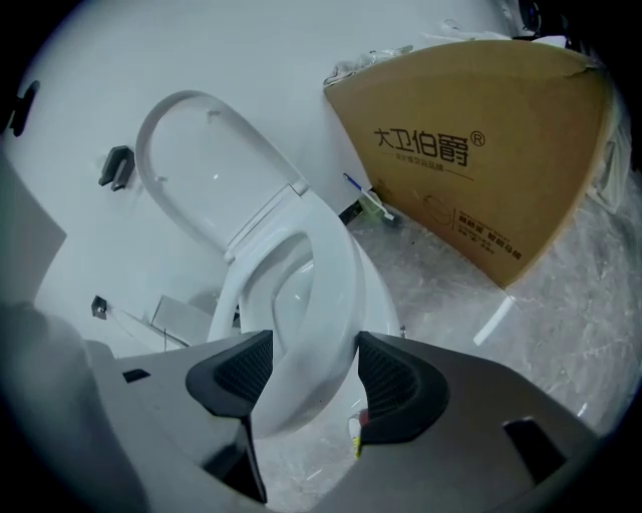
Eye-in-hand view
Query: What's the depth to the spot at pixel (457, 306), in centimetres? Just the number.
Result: 39.9
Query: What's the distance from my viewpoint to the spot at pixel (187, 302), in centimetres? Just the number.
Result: 80.9
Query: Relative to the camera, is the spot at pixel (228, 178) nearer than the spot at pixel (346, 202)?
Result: yes
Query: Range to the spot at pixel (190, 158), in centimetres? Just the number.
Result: 31.8
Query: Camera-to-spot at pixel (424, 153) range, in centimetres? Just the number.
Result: 32.8
